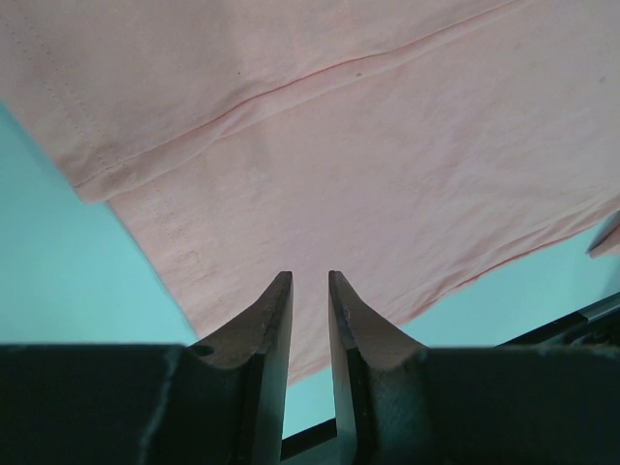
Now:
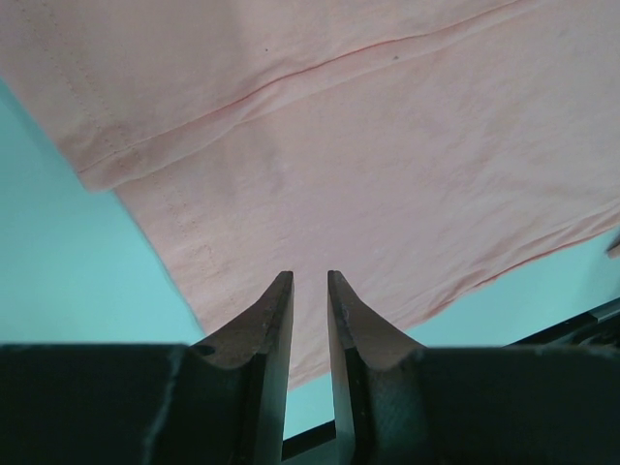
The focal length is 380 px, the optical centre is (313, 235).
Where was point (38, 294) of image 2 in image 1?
[40, 298]
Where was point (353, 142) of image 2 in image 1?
[325, 153]
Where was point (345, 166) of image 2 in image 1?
[319, 174]
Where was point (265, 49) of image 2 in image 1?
[238, 73]
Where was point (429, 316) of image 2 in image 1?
[414, 316]
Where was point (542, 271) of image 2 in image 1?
[524, 271]
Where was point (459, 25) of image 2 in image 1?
[416, 44]
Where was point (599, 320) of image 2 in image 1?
[589, 319]
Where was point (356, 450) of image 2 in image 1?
on the gripper
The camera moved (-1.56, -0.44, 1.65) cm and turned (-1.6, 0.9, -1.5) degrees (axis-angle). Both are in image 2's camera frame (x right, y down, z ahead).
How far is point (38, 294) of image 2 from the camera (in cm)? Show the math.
In image 1: (40, 298)
Lens distortion: small
Without the rotation = (40, 298) rotated by (1.6, -0.9, 1.5) degrees = (31, 281)
Parallax in y = 281 - 294 = -13 px
Pixels from centre = 281 - 235 = 46 px
Depth = (focal length * move down - pixels from centre * move ahead) / parallax = (380 * (-0.44) - 46 * 1.65) / (-13) = (-167.2 - 75.9) / (-13) = -243.1 / (-13) = 18.7 cm
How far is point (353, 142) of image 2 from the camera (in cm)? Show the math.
In image 1: (325, 153)
Lens distortion: small
Without the rotation = (325, 153) rotated by (1.6, -0.9, 1.5) degrees = (321, 142)
Parallax in x = 321 - 353 = -32 px
Pixels from centre = 321 - 313 = 8 px
Depth = (focal length * move right - pixels from centre * move ahead) / parallax = (380 * (-1.56) - 8 * 1.65) / (-32) = (-592.8 - 13.2) / (-32) = -606 / (-32) = 18.9 cm
